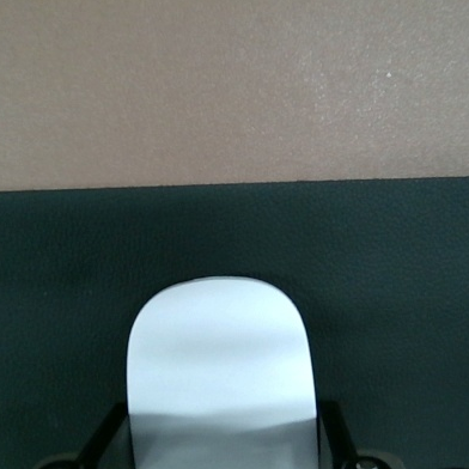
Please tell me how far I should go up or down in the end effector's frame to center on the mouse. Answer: up 1.3 cm
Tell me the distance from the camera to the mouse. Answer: around 15.0 cm
